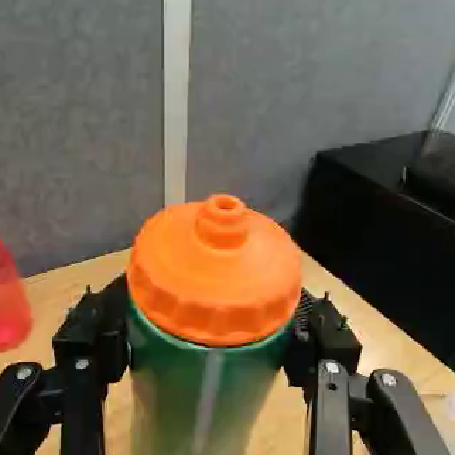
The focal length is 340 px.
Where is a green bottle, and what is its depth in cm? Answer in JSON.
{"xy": [214, 269], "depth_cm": 11.5}
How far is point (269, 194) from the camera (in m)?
0.75
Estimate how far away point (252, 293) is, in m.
0.11
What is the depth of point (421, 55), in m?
0.79
